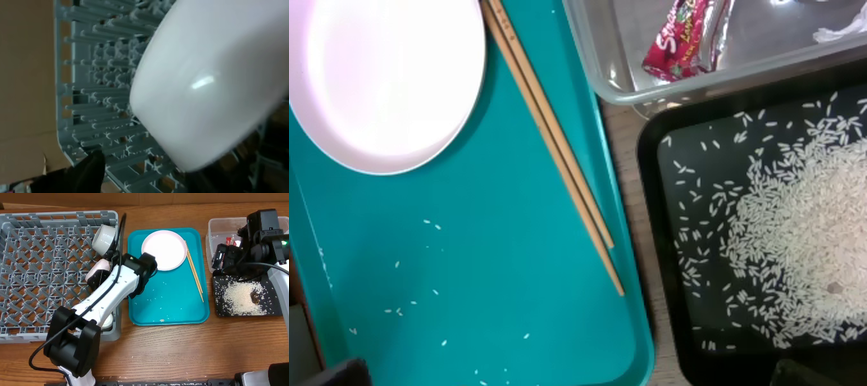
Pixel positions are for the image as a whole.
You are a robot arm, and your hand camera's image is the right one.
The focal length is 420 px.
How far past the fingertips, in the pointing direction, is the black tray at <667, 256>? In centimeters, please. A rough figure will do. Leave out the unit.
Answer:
19
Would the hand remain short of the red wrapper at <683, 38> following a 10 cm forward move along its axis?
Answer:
yes
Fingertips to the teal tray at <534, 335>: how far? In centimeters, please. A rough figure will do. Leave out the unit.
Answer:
25
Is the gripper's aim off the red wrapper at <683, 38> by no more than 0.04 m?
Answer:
no
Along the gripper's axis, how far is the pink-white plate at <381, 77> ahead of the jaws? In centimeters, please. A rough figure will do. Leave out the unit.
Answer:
28
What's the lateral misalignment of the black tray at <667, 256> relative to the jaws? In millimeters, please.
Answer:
right 70
